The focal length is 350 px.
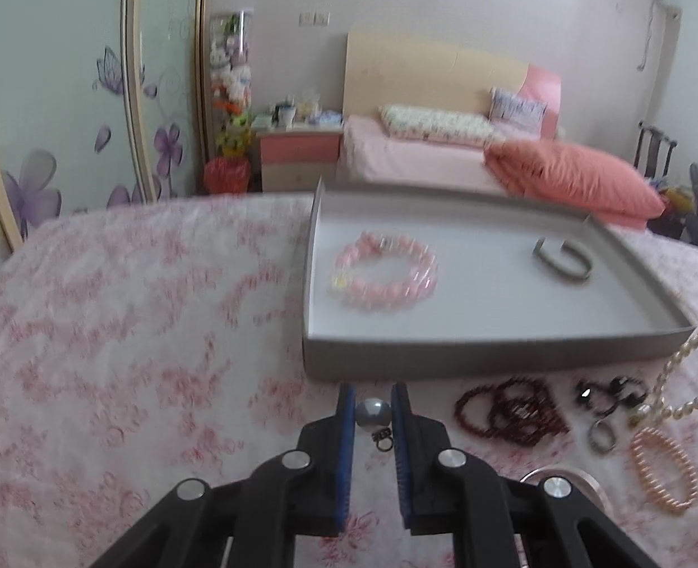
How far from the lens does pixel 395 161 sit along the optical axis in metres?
1.36

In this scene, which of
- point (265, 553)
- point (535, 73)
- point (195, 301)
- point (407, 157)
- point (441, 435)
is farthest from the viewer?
point (535, 73)

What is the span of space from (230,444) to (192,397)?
0.123ft

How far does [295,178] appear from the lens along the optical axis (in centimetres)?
186.5

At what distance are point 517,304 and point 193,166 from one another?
203.3 cm

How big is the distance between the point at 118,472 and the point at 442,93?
2.24 m

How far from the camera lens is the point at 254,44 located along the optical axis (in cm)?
163.8

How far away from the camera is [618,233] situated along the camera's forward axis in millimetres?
386

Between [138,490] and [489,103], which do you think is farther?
[489,103]

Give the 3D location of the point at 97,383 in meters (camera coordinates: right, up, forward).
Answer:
(-0.160, -0.058, 0.167)

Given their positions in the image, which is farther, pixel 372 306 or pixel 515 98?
pixel 515 98

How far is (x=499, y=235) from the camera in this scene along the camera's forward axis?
323 millimetres

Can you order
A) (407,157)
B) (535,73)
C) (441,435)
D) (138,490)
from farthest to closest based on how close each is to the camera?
1. (535,73)
2. (407,157)
3. (138,490)
4. (441,435)

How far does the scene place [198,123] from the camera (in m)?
1.83

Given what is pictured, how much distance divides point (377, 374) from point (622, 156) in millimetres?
3289

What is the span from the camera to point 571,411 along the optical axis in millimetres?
168

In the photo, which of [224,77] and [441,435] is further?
[224,77]

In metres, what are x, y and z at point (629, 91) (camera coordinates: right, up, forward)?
(2.238, 1.665, 1.771)

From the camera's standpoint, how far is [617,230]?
39.5cm

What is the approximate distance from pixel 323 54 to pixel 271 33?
0.35m

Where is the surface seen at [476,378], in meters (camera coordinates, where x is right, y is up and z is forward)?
(0.075, -0.055, 0.188)

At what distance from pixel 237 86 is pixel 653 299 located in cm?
202.0

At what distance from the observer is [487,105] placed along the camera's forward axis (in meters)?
1.88
